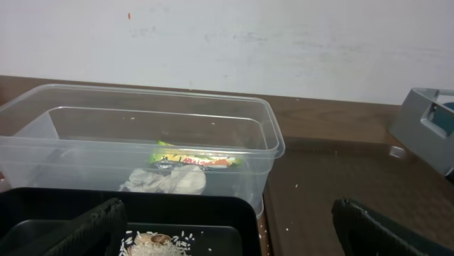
Operator: How far to go forward till I'm level with the black tray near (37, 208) (cm)?
Robot: 11.5
Operator: Tell me whether the black tray is left or right of the end effector.
Robot: left
